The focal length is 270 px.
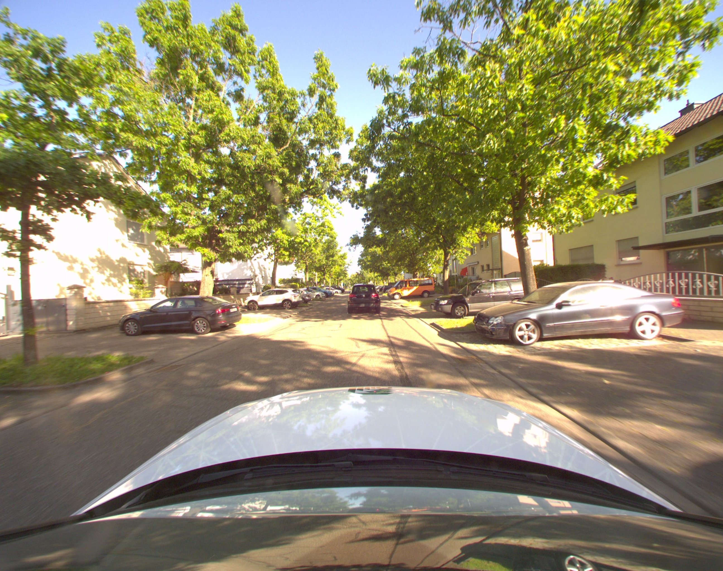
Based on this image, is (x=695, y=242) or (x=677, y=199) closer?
(x=695, y=242)

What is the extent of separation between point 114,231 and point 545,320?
68.0 ft

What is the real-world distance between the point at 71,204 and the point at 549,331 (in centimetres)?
1206

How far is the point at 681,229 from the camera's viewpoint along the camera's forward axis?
493 inches

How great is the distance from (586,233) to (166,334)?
22832 mm

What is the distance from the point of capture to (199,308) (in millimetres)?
10122

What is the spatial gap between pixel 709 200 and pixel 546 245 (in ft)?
50.0

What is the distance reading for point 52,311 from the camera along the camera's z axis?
10485 millimetres

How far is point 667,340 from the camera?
235 inches

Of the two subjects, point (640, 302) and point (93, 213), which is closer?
point (640, 302)

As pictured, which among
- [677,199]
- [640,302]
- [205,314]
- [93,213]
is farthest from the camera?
[677,199]

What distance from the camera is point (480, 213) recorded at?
29.4ft

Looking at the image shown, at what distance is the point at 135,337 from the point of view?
9.24 metres

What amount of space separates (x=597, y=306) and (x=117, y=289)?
21355 mm

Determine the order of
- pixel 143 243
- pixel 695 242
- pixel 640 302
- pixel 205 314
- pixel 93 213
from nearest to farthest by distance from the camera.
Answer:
pixel 640 302 < pixel 93 213 < pixel 205 314 < pixel 695 242 < pixel 143 243

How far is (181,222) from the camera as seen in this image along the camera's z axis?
38.9 ft

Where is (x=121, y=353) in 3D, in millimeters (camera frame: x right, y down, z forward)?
(-5905, 1649, 6526)

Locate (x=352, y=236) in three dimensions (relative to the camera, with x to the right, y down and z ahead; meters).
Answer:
(-1.69, -5.51, 31.72)

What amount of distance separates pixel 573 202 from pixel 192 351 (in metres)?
12.1

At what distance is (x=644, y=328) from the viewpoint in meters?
6.18

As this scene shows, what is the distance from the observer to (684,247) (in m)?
11.8

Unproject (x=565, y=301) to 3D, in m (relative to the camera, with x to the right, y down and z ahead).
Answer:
(4.61, 0.41, 6.28)

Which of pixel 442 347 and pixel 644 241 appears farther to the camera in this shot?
pixel 644 241
